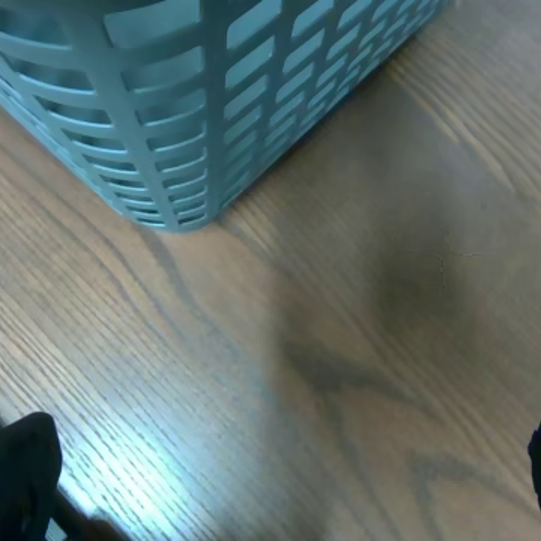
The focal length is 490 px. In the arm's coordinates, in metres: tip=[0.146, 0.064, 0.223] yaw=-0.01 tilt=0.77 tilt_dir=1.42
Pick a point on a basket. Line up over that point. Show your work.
Basket: pixel (166, 90)
Spot straight below the gripper: (242, 431)
Offset right in the picture ≈ -0.037 m
Offset up in the picture ≈ 0.107 m
Picture right, in the arm's axes = (cos(yaw), sin(yaw)) = (cos(-0.01), sin(-0.01)) = (1.000, -0.010)
Picture up, in the arm's axes = (-sin(yaw), cos(yaw)) = (0.010, 1.000)
Move = offset right × picture right + offset up × picture up = -0.037 × (1.000, -0.010) + 0.107 × (0.010, 1.000) = (-0.036, 0.107) m
New position = tip + move = (0.146, 0.064) + (-0.036, 0.107) = (0.110, 0.171) m
Distance to move = √((-0.036)² + 0.107²) = 0.113 m
Lined up before moving (within 0.02 m)? 0.113 ≥ 0.02, so no
